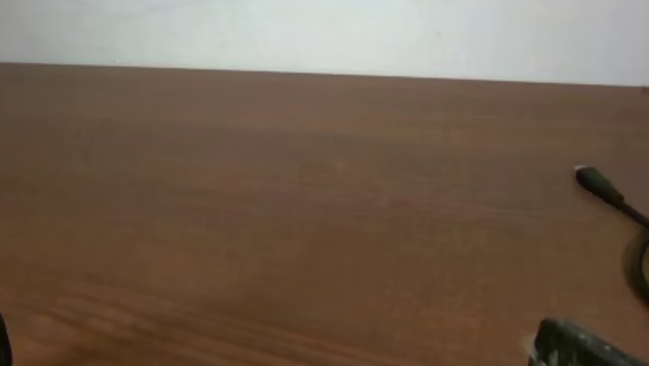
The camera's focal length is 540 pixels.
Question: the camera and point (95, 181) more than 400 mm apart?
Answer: Yes

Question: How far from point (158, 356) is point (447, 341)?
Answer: 164 mm

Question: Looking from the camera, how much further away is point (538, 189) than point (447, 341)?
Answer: 115 mm

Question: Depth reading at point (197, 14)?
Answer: 646 mm

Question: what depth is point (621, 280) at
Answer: 345 mm

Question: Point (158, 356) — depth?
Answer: 310 mm

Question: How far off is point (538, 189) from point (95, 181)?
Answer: 375 mm

